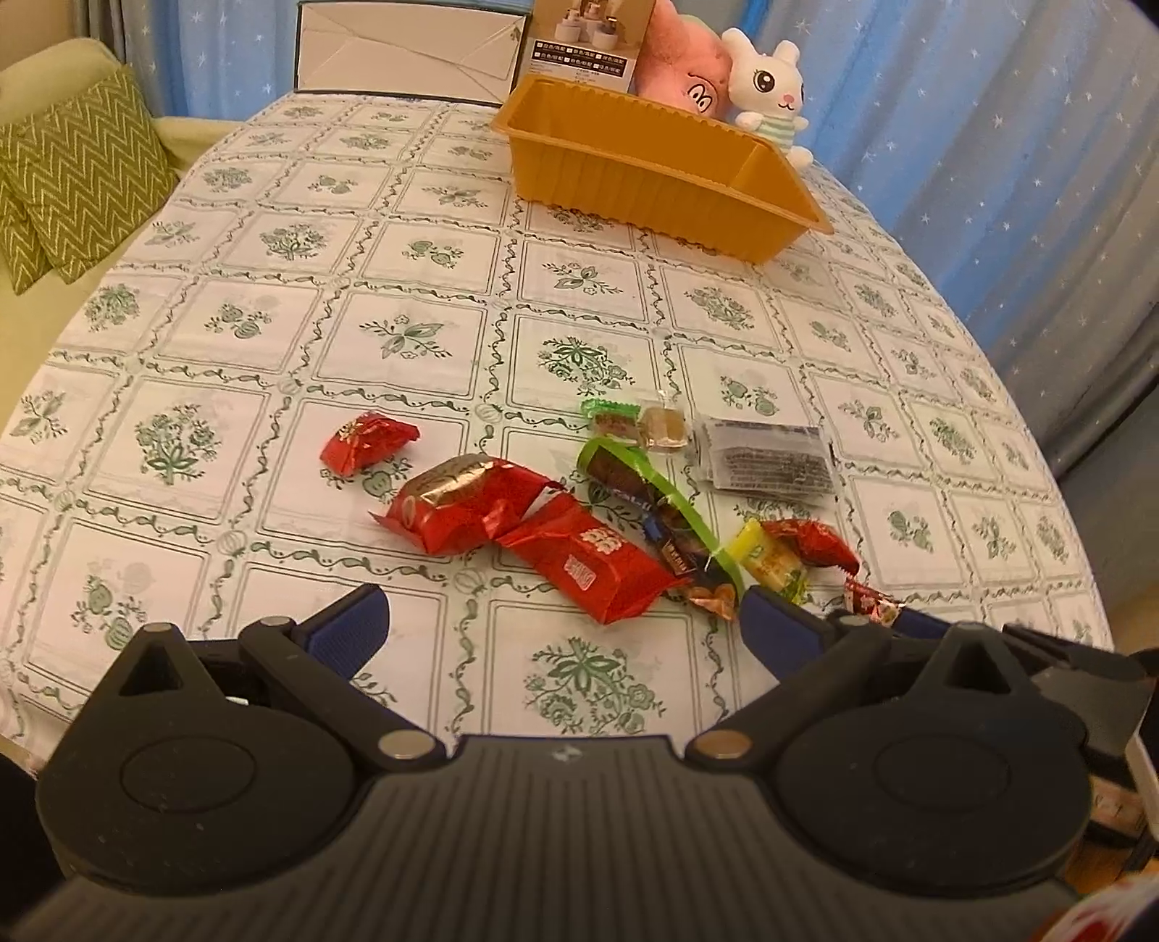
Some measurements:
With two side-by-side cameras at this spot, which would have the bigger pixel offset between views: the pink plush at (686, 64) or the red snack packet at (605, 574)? the red snack packet
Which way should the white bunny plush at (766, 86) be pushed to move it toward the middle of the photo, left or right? left
